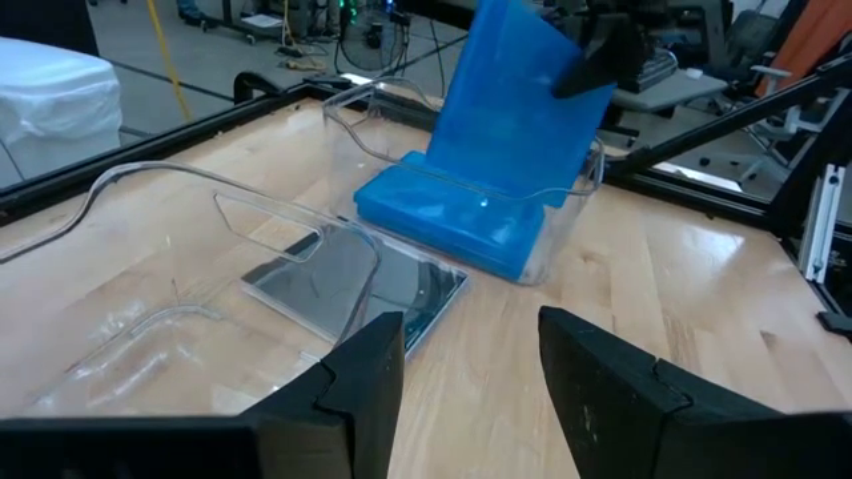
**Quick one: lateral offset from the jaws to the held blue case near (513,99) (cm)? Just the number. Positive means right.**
6.8

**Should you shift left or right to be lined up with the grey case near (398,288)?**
left

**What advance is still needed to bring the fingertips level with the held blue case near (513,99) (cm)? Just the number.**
33.6

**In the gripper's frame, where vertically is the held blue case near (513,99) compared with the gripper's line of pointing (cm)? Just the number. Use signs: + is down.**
-4.6

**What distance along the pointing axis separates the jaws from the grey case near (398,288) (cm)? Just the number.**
23.8

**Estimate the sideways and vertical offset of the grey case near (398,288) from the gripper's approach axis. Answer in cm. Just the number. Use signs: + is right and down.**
(-3.8, 10.5)

